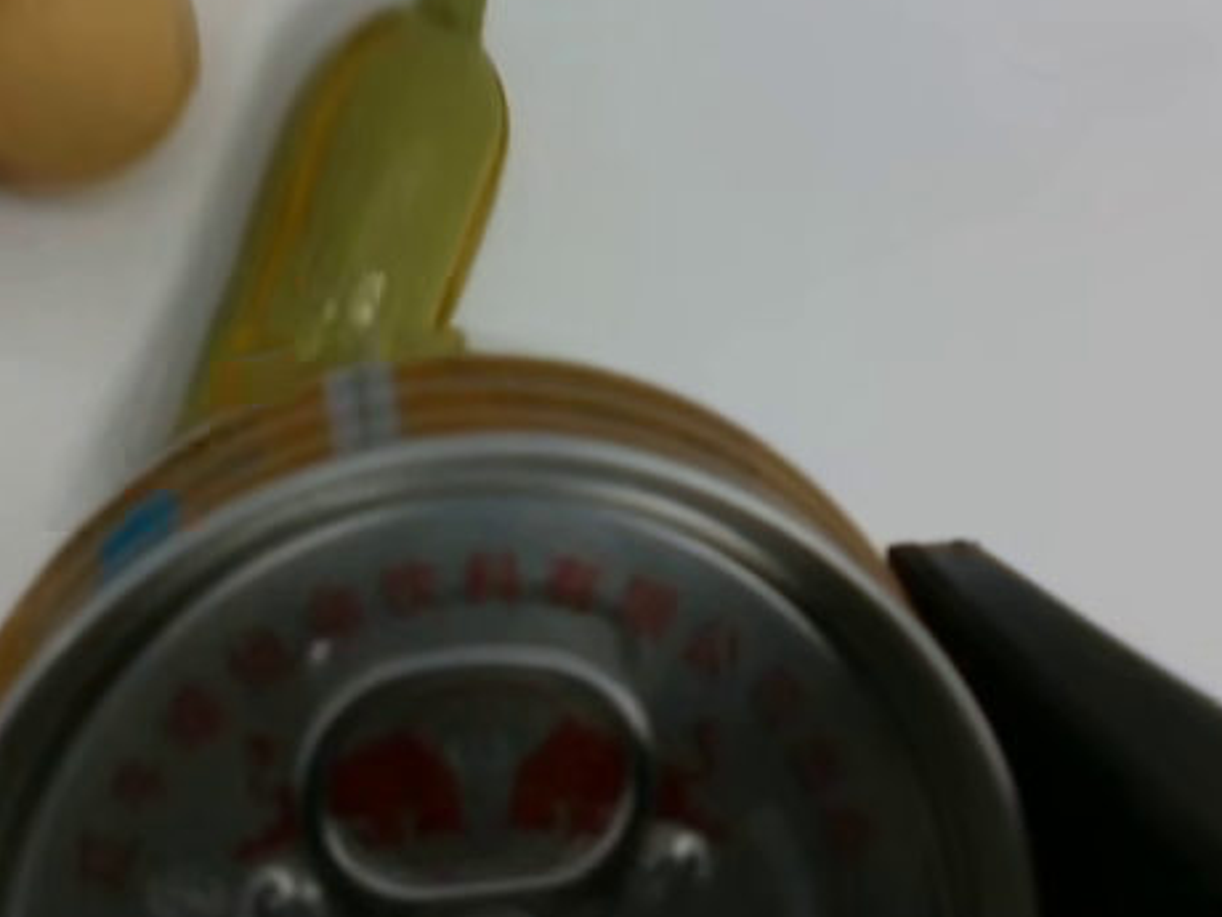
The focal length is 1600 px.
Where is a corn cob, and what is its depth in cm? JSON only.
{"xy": [367, 227], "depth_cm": 31.2}
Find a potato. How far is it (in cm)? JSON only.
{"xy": [6, 25], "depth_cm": 30.8}
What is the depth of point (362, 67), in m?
0.330
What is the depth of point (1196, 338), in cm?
36.4
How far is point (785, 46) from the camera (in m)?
0.363
